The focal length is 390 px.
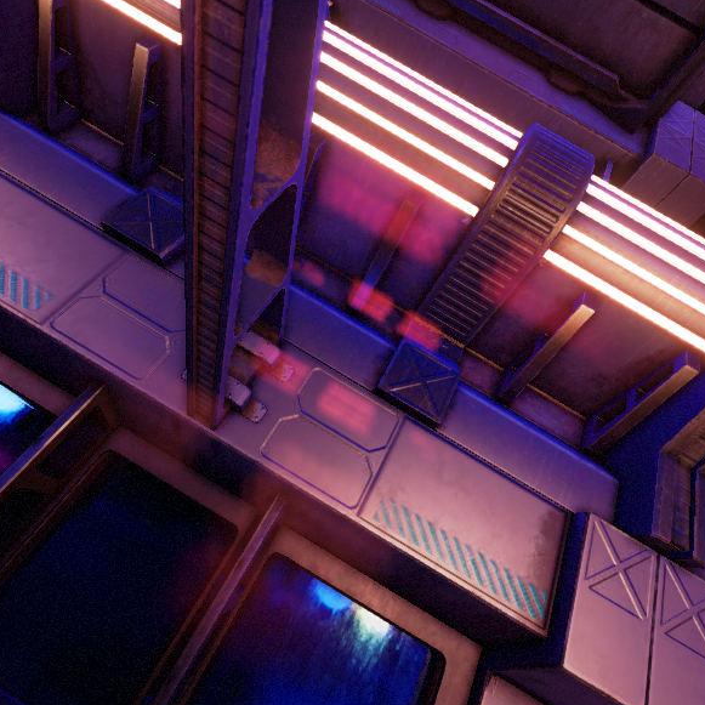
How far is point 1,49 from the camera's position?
245 centimetres

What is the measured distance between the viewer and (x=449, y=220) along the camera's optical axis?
89.8 inches

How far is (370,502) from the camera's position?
79.6 inches

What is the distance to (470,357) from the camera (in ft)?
8.94

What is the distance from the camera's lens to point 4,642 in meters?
2.04

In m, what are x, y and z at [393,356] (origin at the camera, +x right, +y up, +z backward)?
(0.25, -0.02, -2.31)

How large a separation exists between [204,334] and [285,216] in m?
0.53

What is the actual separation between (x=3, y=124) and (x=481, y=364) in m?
3.49

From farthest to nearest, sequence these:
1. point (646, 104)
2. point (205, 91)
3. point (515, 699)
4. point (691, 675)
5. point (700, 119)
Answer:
point (700, 119), point (646, 104), point (515, 699), point (691, 675), point (205, 91)

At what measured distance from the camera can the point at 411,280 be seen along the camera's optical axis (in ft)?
8.53

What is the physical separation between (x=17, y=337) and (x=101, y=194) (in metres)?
0.98

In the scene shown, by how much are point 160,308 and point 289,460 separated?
3.69ft

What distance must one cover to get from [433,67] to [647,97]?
2.41 meters

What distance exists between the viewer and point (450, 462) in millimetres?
2207

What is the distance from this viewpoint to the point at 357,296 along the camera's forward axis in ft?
8.34

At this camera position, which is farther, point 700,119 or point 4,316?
point 700,119

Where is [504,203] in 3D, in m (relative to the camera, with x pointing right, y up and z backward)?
(0.81, 0.80, -2.05)

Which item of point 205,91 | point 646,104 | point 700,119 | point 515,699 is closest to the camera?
point 205,91

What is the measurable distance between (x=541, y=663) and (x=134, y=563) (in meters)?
2.23

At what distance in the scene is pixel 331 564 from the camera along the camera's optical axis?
2.34 metres

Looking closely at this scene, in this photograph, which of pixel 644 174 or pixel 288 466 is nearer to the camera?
pixel 288 466

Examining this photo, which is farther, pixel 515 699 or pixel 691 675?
pixel 515 699

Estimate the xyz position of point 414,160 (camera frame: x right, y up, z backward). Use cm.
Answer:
(35, 109, -218)
